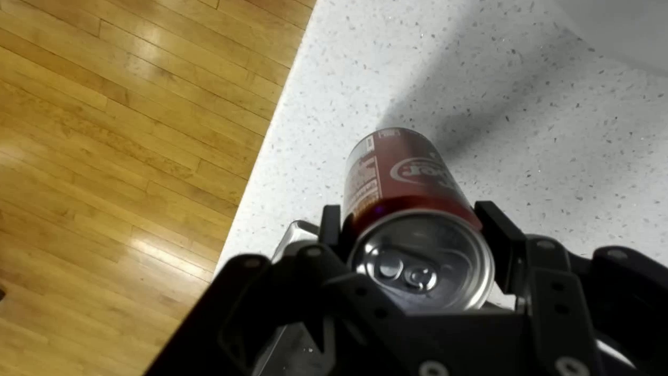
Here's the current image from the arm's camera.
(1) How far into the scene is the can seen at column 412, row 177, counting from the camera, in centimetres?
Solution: 15.3 cm.
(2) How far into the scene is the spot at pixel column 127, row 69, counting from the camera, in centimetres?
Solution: 118.5 cm.
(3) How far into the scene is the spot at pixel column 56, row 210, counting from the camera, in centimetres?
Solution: 147.9 cm.
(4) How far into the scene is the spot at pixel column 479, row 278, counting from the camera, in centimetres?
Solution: 13.8 cm.
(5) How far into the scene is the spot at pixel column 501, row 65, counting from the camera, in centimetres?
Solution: 22.7 cm.
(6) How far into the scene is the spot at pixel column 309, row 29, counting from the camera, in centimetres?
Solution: 23.9 cm.
